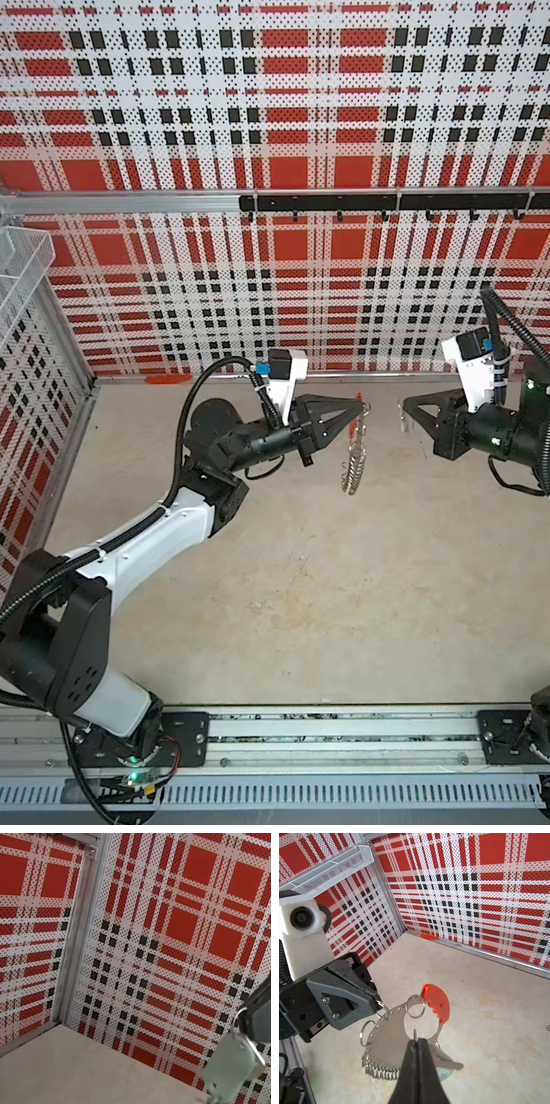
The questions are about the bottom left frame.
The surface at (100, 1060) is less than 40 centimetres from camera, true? no
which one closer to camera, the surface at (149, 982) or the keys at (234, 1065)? the keys at (234, 1065)
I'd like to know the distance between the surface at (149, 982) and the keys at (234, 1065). Estimated: 62.1 centimetres.
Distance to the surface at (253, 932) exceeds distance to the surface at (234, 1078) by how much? Approximately 47.9 centimetres.
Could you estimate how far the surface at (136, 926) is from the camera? Depth: 74.6 centimetres.
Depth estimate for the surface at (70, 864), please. The camera is 70.9 centimetres from the surface at (70, 864).
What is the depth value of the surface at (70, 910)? Close to 77.5 centimetres.
